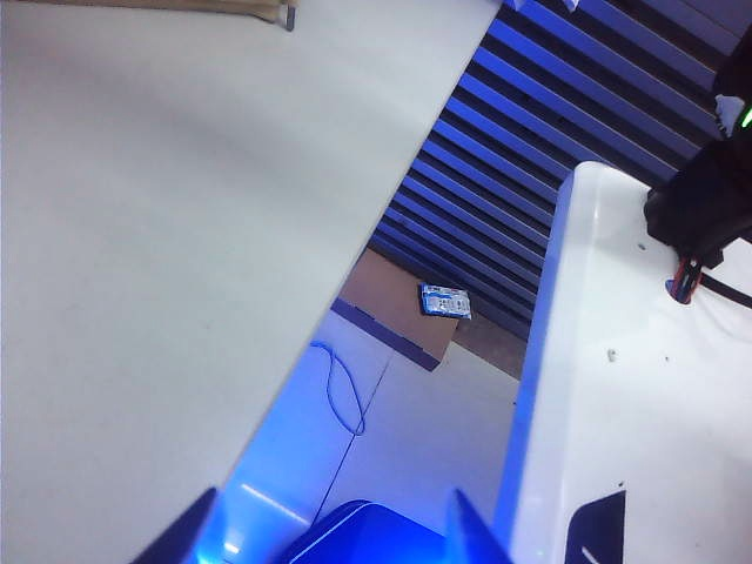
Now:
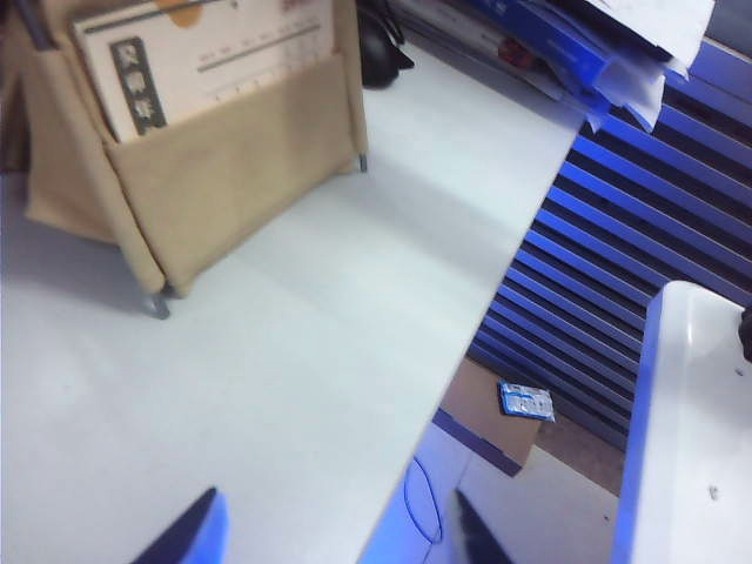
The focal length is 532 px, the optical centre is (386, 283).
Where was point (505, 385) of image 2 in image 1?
[426, 287]
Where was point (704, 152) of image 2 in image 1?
[620, 41]
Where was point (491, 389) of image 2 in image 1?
[412, 291]
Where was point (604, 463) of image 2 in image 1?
[515, 355]
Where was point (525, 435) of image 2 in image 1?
[444, 332]
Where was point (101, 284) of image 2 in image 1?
out of view
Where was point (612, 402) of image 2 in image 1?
[524, 299]
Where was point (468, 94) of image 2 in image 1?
out of view
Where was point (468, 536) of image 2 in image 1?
on the gripper
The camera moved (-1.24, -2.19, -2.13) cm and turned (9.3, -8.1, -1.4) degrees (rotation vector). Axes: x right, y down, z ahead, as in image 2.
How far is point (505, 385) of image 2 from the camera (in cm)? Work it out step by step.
Match in image 1: (426, 287)
Lens distortion: small
Without the rotation = (426, 287) rotated by (-9.3, 8.1, 1.4) degrees = (503, 377)
Parallax in y = 377 - 385 = -8 px, too small to triangulate
Estimated depth ≈ 115.4 cm
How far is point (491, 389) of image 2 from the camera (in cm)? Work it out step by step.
Match in image 1: (412, 291)
Lens distortion: small
Without the rotation = (412, 291) rotated by (-9.3, 8.1, 1.4) degrees = (488, 381)
Parallax in y = 381 - 389 = -8 px, too small to triangulate
Estimated depth ≈ 116.8 cm
